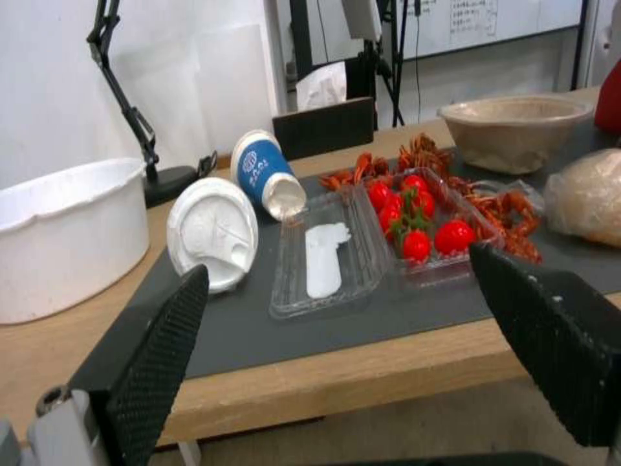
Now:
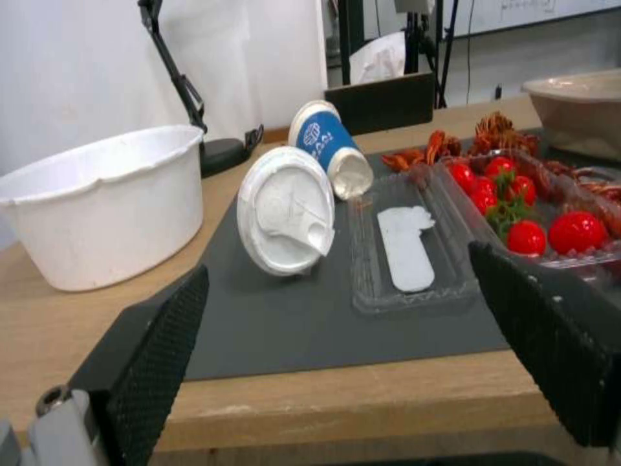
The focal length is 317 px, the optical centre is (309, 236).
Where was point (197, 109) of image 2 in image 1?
[149, 139]
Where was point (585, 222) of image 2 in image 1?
[460, 230]
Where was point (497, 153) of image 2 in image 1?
[411, 171]
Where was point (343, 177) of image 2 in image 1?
[279, 199]
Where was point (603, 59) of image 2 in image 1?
[541, 77]
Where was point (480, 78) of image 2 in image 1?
[432, 97]
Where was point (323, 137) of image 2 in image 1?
[259, 164]
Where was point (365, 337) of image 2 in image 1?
[275, 340]
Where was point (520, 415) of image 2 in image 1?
[391, 392]
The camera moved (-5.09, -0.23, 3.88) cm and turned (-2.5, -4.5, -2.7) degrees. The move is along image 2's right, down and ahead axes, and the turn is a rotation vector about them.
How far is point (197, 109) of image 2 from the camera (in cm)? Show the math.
Match in image 1: (149, 139)
Lens distortion: small, but non-square pixels can throw off triangulation
Depth by eye ≈ 65.6 cm
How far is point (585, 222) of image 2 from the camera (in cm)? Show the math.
Match in image 1: (460, 230)
Lens distortion: small
Corrected for the turn = (460, 230) rotated by (2.5, 4.5, 2.7) degrees = (492, 224)
Shift in x = 492 − 585 = -93 px
Pixels from centre = 492 − 309 = 183 px
Depth = (focal length × move right − pixels from centre × move ahead) ÷ shift = (317 × (-5.09) − 183 × 3.88) ÷ (-93) = (-1613.53 − 710.04) ÷ (-93) = -2323.57 ÷ (-93) = 25.0 cm
